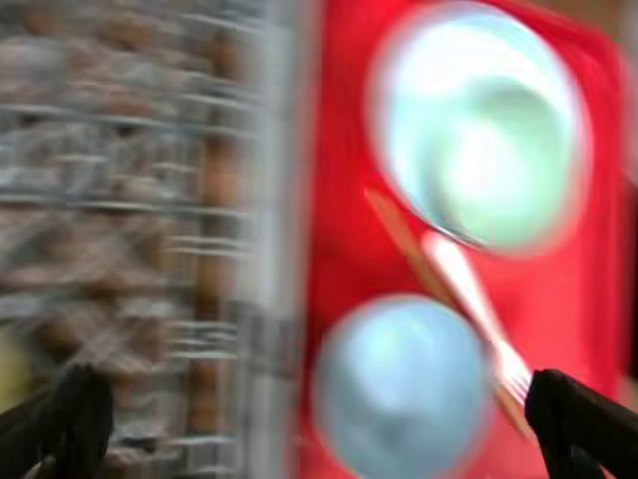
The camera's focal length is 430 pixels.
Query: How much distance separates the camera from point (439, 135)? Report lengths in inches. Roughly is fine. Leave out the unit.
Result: 13
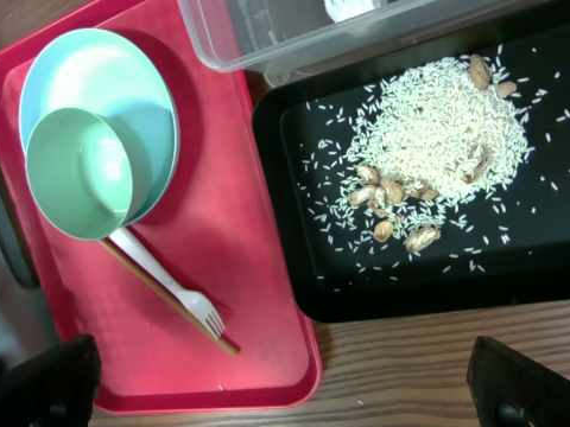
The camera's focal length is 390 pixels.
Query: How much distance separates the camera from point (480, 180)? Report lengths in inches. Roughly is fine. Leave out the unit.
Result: 11
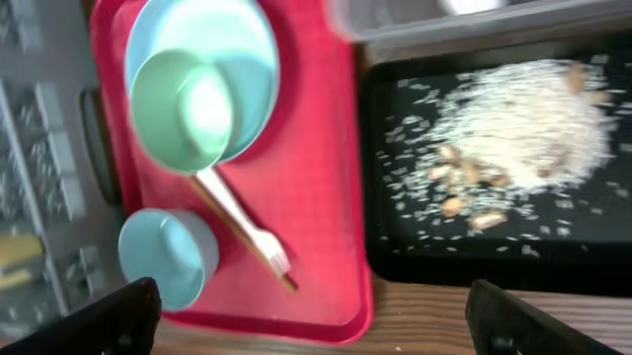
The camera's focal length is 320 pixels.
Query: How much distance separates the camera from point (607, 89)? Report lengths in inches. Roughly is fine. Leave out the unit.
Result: 9
